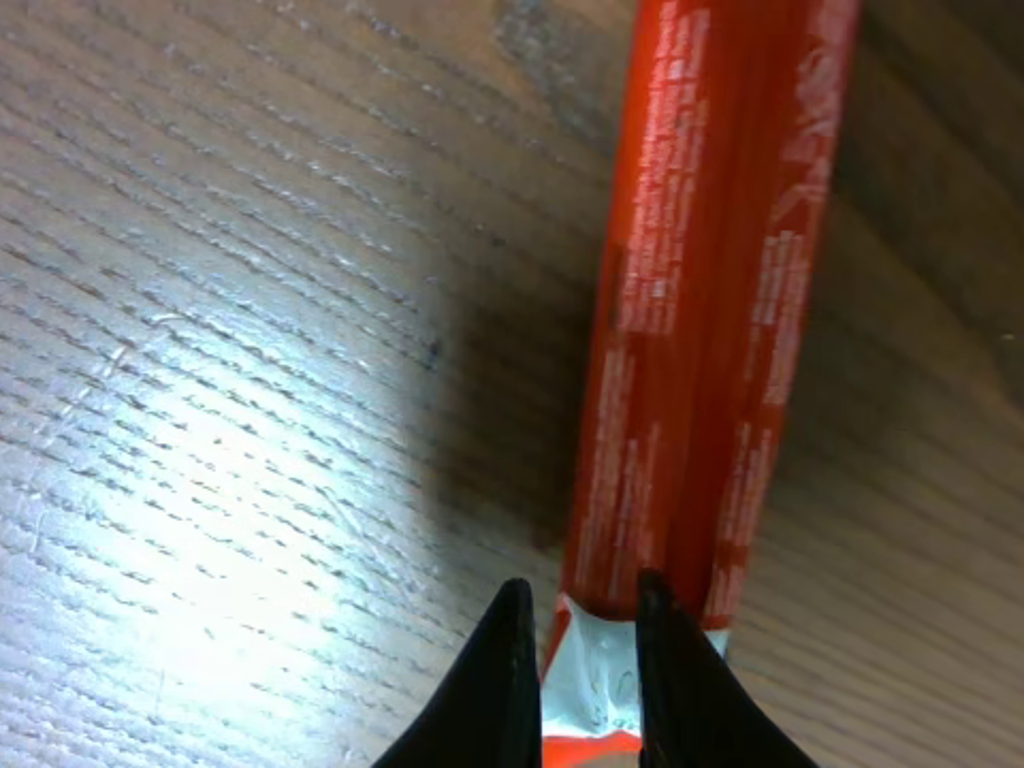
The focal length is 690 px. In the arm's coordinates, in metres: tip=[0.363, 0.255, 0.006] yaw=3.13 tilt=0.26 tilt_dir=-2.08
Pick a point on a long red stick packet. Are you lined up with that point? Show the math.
Long red stick packet: at (737, 60)
Where the gripper would land: (566, 634)
Offset right in the picture ≈ 0.021 m
Offset up in the picture ≈ 0.075 m
Picture right, in the arm's axes = (cos(yaw), sin(yaw)) = (cos(3.13), sin(3.13)) = (-1.000, 0.012)
Picture up, in the arm's axes = (-sin(yaw), cos(yaw)) = (-0.012, -1.000)
Move = offset right * picture right + offset up * picture up = 0.021 * (-1.000, 0.012) + 0.075 * (-0.012, -1.000) = (-0.022, -0.075) m
Target = tip + move = (0.363, 0.255) + (-0.022, -0.075) = (0.341, 0.180) m
Length of the move = sqrt((-0.022)^2 + (-0.075)^2) = 0.078 m
Lined up (within 0.02 m)? 0.078 >= 0.02, so no
